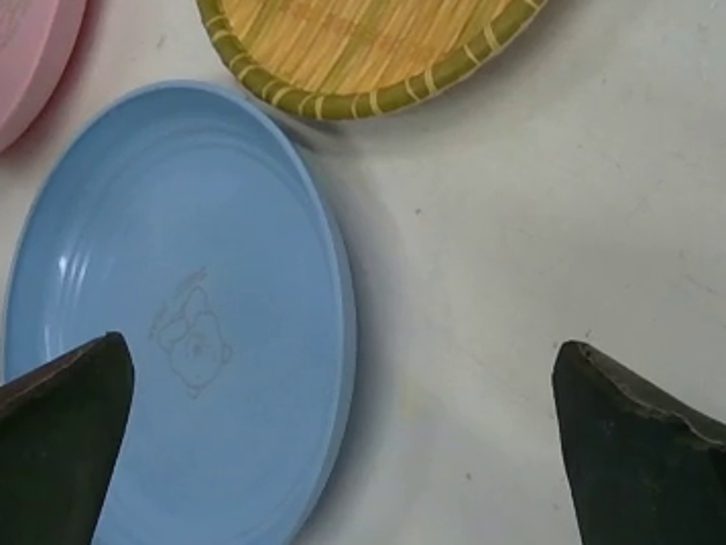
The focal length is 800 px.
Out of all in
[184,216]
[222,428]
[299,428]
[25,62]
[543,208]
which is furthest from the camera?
[25,62]

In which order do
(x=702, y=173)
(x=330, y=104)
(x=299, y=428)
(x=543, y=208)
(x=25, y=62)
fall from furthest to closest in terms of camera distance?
1. (x=25, y=62)
2. (x=299, y=428)
3. (x=330, y=104)
4. (x=543, y=208)
5. (x=702, y=173)

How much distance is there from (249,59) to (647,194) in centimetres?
14.8

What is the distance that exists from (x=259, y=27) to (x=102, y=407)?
0.637ft

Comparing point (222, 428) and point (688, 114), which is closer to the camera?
point (688, 114)

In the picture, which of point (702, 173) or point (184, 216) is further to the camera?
point (184, 216)

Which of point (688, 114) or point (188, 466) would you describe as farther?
point (188, 466)

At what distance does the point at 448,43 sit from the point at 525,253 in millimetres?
67

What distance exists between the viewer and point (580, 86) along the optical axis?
23.1 cm

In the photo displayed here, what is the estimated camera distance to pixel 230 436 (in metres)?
0.302

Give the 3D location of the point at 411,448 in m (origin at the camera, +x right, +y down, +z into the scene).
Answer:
(0.016, 0.057, 0.257)

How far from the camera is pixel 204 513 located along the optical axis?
0.305 meters

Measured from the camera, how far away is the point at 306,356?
0.930 feet

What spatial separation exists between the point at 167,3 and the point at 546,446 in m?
0.252

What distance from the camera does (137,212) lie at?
1.136ft

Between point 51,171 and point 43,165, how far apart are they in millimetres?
62

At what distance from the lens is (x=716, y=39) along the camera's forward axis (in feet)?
0.684

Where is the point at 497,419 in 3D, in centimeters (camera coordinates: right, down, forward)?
(4.0, 4.4, 23.9)

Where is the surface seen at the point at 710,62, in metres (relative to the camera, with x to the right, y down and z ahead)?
(0.093, -0.056, 0.209)

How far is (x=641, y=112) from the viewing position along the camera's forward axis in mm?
220

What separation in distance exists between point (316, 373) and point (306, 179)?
0.068m

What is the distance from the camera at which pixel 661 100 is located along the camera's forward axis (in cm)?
21.6

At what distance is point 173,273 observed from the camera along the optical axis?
0.330 metres
